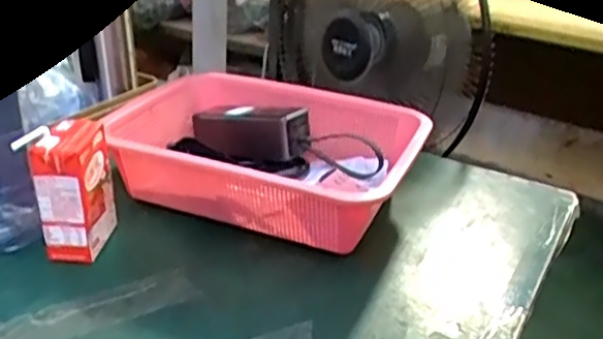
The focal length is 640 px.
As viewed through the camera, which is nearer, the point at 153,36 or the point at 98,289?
the point at 98,289

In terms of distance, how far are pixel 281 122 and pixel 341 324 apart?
22.9 cm

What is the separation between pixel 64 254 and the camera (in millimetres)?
544

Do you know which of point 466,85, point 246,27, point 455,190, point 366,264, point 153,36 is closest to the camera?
point 366,264

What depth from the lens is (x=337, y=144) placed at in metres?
0.696

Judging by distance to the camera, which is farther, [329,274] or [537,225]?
[537,225]

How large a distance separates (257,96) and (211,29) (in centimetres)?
9.6

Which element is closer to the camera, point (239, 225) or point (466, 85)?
point (239, 225)

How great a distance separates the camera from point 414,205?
2.128ft

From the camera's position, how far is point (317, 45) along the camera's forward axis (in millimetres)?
896

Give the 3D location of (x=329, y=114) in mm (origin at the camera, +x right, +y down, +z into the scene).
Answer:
(31, -61, 698)

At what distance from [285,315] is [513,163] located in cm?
179.2

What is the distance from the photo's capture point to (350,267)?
562 millimetres

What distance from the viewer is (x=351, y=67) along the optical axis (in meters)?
0.858

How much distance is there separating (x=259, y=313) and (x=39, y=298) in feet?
0.577

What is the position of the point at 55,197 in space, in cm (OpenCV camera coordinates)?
(-20.1, 2.3, 52.0)

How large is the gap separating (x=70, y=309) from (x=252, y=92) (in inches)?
12.96

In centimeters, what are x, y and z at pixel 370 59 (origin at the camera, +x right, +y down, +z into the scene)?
(9.0, -14.5, 83.8)

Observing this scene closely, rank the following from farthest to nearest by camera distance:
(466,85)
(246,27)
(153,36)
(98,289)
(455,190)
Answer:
(153,36)
(246,27)
(466,85)
(455,190)
(98,289)

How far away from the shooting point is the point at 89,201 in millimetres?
543

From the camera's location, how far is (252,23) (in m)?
1.839

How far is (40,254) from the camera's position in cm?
55.7

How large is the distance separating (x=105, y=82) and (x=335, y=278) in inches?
15.29
